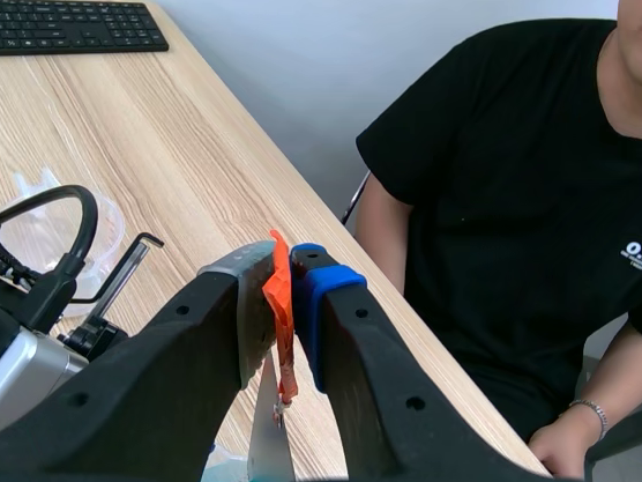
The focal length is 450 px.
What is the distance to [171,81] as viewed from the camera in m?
0.672

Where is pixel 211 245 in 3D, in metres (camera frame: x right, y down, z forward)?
(-0.122, 0.005, 0.508)

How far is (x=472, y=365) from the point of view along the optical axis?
0.668 metres

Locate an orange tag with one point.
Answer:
(282,321)

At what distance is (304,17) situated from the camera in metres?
0.792

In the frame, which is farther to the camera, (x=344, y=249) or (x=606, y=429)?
(x=606, y=429)

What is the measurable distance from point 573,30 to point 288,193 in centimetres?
39.7

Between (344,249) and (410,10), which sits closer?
(344,249)

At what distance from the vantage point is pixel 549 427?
2.061ft

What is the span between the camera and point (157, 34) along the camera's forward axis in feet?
2.351

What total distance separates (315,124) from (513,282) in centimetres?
52.2

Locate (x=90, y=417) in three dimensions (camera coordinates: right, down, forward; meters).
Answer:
(-0.031, 0.024, 0.060)

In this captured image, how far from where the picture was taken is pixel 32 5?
65.8 centimetres

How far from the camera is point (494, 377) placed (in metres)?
0.663

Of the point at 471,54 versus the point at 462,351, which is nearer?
the point at 471,54

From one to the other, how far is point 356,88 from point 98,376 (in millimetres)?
874

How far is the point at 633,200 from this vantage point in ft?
1.712

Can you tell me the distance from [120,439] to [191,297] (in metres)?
0.033
